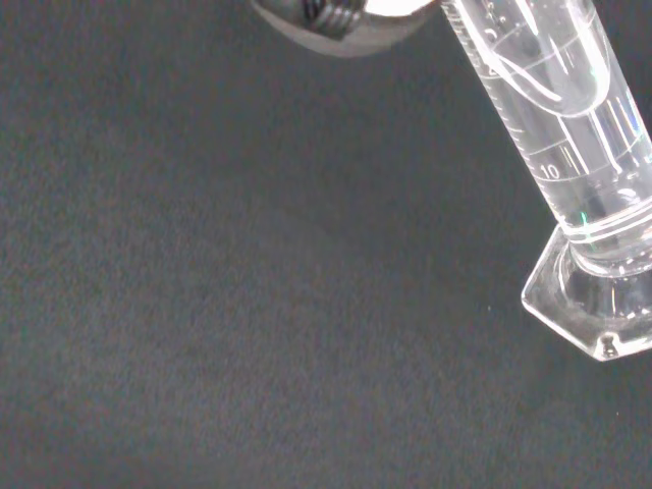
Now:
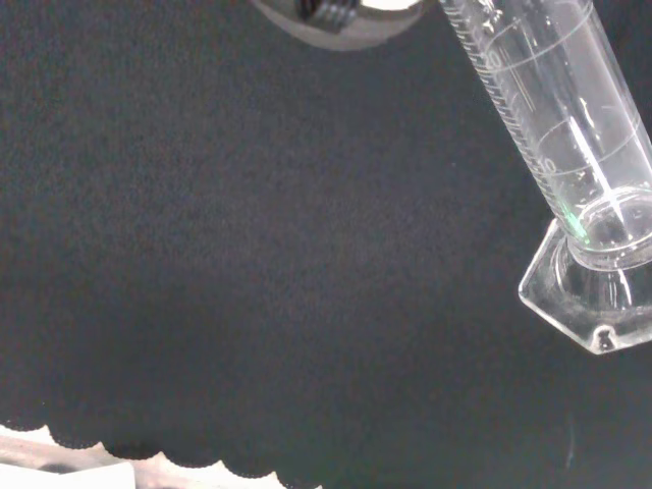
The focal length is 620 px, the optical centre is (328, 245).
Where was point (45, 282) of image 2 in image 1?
[21, 423]
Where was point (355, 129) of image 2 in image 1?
[374, 264]
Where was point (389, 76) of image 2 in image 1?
[412, 209]
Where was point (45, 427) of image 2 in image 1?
out of view
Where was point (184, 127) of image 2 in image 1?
[191, 254]
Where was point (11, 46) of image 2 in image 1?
[26, 163]
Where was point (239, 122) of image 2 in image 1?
[250, 251]
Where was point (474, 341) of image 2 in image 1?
out of view
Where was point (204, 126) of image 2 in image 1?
[212, 253]
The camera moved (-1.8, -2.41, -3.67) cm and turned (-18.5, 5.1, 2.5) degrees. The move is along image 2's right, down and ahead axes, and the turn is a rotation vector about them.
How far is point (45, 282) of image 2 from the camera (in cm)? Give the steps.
Match in image 1: (21, 423)
Lens distortion: small
With the camera's turn undone = (21, 423) rotated by (18.5, -5.1, -2.5) degrees = (-32, 236)
Shift in x = -32 - 45 = -77 px
Pixels from centre = -32 - 328 = -360 px
Depth = (focal length * move right - pixels from centre * move ahead) / shift = (620 * (-1.8) - (-360) * (-3.67)) / (-77) = (-1116 - 1321.2) / (-77) = -2437.2 / (-77) = 31.7 cm
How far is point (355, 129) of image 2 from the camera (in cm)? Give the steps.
Match in image 1: (374, 264)
Lens distortion: small
With the camera's turn undone = (374, 264) rotated by (18.5, -5.1, -2.5) degrees = (315, 58)
Shift in y = 58 - 129 = -71 px
Pixels from centre = 58 - 245 = -187 px
Depth = (focal length * move down - pixels from centre * move ahead) / shift = (620 * (-2.41) - (-187) * (-3.67)) / (-71) = (-1494.2 - 686.29) / (-71) = -2180.49 / (-71) = 30.7 cm
